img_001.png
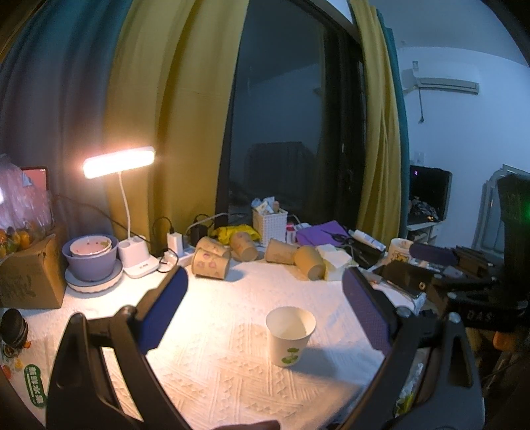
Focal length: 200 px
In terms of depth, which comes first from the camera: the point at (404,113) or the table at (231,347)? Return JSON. {"value": "table at (231,347)"}
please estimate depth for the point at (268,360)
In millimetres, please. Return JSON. {"value_mm": 258}
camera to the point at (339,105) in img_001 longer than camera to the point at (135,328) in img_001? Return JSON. {"value": true}
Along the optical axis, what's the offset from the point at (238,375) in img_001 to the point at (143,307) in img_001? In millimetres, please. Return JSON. {"value_mm": -151}
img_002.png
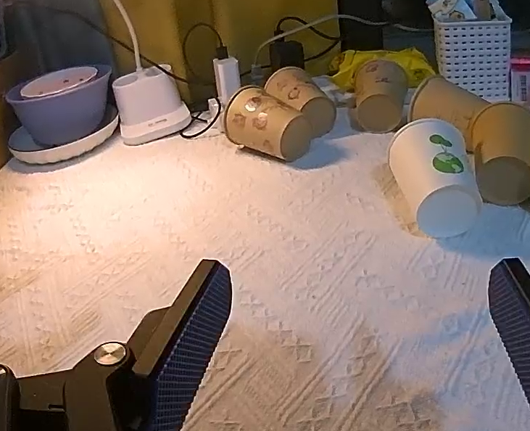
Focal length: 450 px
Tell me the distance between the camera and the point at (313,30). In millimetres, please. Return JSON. {"value_mm": 591}
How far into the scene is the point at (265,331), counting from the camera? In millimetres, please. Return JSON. {"value_mm": 289}
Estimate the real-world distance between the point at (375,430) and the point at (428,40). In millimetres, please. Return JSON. {"value_mm": 585}
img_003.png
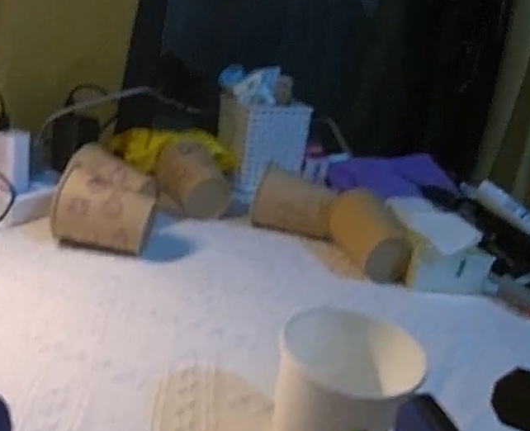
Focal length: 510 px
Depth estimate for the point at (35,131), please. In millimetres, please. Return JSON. {"value_mm": 532}
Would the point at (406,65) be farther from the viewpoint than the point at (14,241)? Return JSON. {"value": true}
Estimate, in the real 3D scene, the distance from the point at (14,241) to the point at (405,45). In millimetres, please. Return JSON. {"value_mm": 1118}
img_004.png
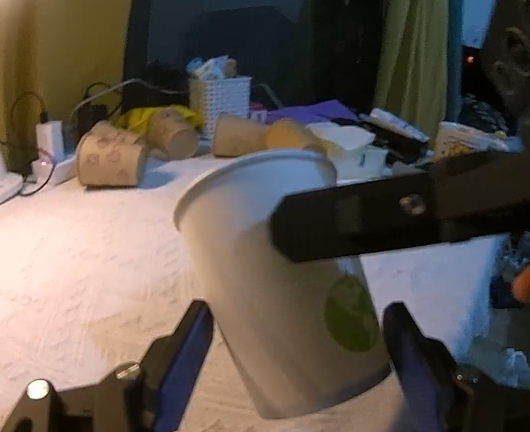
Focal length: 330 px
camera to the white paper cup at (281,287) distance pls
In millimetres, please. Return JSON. {"value_mm": 95}
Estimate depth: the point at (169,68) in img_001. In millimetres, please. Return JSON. {"value_mm": 420}
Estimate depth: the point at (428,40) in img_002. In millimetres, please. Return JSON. {"value_mm": 611}
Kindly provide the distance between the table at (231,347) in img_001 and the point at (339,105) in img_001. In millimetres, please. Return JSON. {"value_mm": 1364}
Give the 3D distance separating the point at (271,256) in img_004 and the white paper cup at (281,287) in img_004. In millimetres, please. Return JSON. {"value_mm": 10}
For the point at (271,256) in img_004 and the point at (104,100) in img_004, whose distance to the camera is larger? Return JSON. {"value": "point at (104,100) in img_004"}
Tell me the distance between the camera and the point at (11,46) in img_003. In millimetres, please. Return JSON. {"value_mm": 471}
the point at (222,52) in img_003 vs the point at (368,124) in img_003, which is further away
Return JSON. {"value": "point at (368,124) in img_003"}
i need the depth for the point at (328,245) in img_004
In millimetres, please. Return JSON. {"value_mm": 83}
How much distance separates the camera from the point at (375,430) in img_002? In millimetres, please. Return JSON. {"value_mm": 213}
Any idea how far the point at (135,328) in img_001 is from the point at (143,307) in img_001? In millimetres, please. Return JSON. {"value_mm": 12}
